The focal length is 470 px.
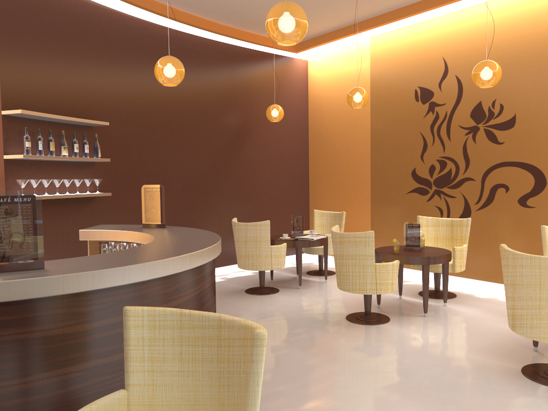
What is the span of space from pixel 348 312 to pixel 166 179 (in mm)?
3317

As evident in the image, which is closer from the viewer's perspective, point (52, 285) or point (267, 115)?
point (52, 285)

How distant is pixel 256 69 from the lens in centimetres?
829

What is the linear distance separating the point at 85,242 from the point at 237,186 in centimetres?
292

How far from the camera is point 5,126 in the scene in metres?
4.82

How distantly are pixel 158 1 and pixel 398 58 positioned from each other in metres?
3.71

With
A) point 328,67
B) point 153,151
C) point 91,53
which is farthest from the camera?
point 328,67

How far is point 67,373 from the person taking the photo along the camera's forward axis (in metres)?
2.41

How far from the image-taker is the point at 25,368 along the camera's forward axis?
231cm

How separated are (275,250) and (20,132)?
327 centimetres

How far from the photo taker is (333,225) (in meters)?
7.93

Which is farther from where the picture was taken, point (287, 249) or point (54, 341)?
point (287, 249)

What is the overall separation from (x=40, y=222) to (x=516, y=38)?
6.03 m

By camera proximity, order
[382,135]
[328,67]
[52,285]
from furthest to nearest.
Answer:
[328,67]
[382,135]
[52,285]

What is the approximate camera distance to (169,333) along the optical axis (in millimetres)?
2061

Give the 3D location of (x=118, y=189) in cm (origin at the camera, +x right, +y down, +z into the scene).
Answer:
(-207, -21, 631)

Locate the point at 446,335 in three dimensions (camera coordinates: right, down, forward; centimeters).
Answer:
(169, 127, 465)

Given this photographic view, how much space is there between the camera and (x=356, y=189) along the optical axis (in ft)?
27.1

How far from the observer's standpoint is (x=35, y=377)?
7.66 ft

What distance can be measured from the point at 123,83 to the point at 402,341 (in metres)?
4.74

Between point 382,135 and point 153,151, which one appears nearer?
point 153,151

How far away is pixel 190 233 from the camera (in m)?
4.08

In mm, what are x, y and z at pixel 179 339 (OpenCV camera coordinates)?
(-412, 579, 2059)
